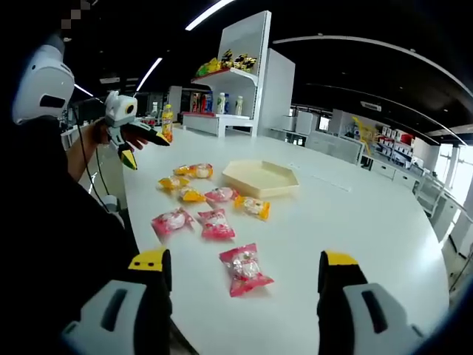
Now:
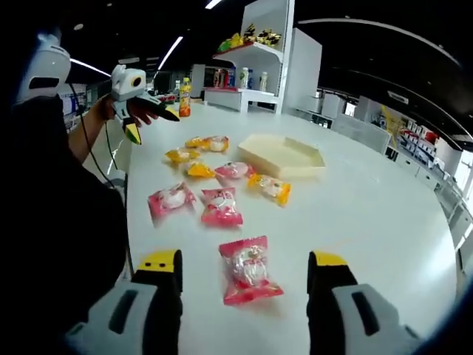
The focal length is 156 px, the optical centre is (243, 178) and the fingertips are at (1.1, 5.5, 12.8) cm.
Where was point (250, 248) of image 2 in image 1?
[244, 253]
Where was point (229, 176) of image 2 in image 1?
[218, 200]
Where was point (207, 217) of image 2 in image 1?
[206, 233]
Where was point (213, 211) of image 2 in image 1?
[211, 229]
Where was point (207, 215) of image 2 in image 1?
[206, 232]
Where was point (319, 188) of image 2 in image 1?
[295, 204]
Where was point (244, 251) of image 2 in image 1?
[240, 255]
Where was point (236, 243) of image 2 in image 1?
[233, 251]
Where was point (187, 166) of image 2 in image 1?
[181, 193]
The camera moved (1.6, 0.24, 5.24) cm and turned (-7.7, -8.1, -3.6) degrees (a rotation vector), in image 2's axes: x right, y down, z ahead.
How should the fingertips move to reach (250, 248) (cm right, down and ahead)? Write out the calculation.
Match in image 1: (244, 253)
Lens distortion: too large to triangulate
Estimated depth ~ 14.1 cm
Right of the camera ~ 0.8 cm
Down from the camera ~ 6.7 cm
From the fingertips = (right, down, depth) - fingertips = (0.8, 6.7, 14.1) - (1.1, 5.5, 12.8) = (-0.3, 1.2, 1.3) cm
Between the fingers? maybe
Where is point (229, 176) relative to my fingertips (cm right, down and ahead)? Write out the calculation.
Match in image 1: (218, 200)
Lens distortion: too large to triangulate
Estimated depth ~ 26.4 cm
Right of the camera = (x - centre x) * depth / focal length = (229 - 243) * 26.4 / 156 = -2.4 cm
Down from the camera = (y - centre y) * depth / focal length = (176 - 178) * 26.4 / 156 = -0.3 cm
From the fingertips = (right, down, depth) - fingertips = (-2.4, -0.3, 26.4) - (1.1, 5.5, 12.8) = (-3.5, -5.8, 13.6) cm
Between the fingers? no
